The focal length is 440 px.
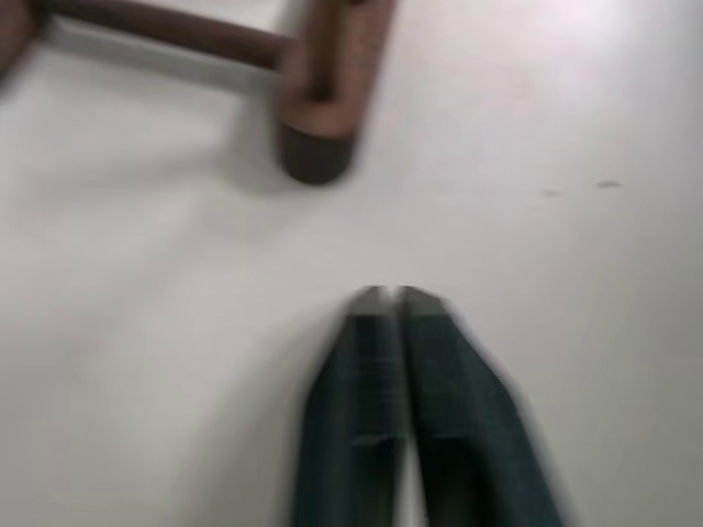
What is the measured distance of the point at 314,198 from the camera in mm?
114

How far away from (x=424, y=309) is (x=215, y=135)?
7.5 cm

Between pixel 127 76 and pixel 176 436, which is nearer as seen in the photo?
pixel 176 436

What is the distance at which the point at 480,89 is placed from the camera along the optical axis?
0.137 meters

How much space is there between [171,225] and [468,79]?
0.329 ft

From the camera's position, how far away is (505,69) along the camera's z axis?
0.467 feet

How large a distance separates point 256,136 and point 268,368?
63 mm

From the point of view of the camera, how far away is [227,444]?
85 millimetres

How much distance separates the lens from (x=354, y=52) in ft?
0.358

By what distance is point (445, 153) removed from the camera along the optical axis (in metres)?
0.125

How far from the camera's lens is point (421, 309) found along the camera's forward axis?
3.26 inches

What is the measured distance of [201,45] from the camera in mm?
117

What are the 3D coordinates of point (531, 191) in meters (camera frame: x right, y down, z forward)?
(0.052, -0.021, 0.124)

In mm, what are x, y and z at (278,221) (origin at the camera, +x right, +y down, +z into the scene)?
(-18, -11, 110)

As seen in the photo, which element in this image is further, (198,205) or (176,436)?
(198,205)

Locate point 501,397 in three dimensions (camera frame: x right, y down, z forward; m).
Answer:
(0.023, 0.020, 0.066)

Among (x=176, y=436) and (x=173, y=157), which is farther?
(x=173, y=157)

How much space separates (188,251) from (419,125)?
2.91 inches

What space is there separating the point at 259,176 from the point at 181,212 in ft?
0.072

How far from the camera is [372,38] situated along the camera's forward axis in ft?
0.373
